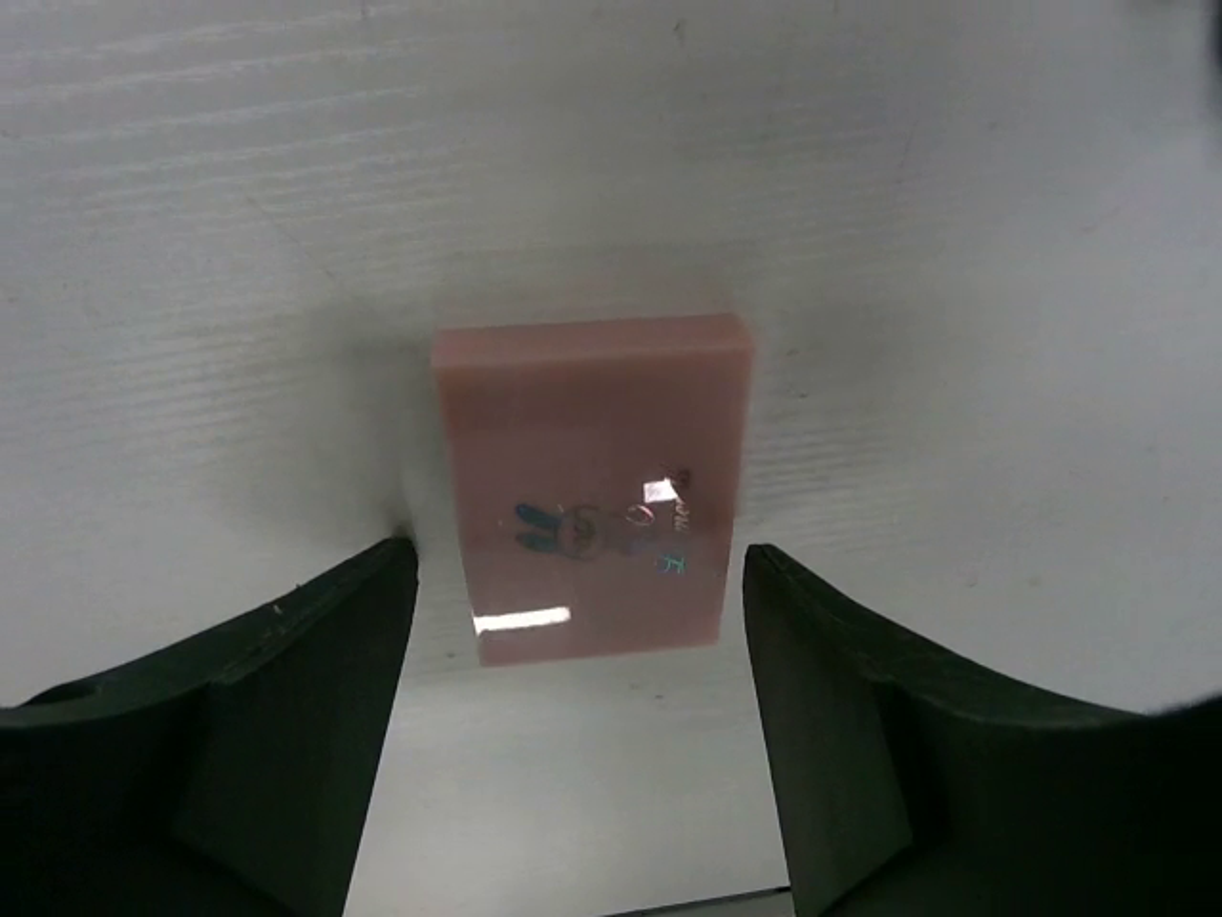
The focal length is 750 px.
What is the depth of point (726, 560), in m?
0.144
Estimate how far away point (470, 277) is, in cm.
11.4
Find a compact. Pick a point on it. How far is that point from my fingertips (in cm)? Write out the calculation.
Where the fingertips would meet: at (575, 555), depth ≈ 14.9 cm
Compact: at (592, 488), depth ≈ 13.0 cm
Ahead = object depth − fingertip depth = 13.0 − 14.9 = -1.9 cm
Right of the fingertips ≈ 0.4 cm
Down from the fingertips ≈ -1.4 cm
Straight-line distance = √(ahead² + right² + down²) = √((-1.9)² + 0.4² + (-1.4)²) = 2.4 cm
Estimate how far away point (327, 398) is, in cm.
12.3
